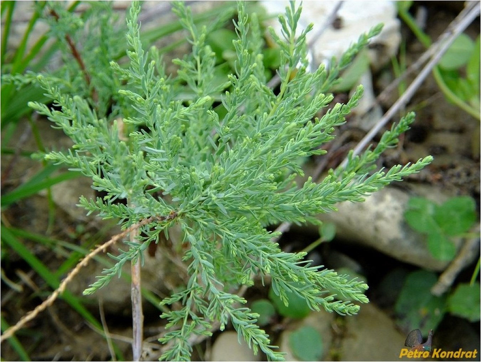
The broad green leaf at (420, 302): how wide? 25mm
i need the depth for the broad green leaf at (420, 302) 349mm
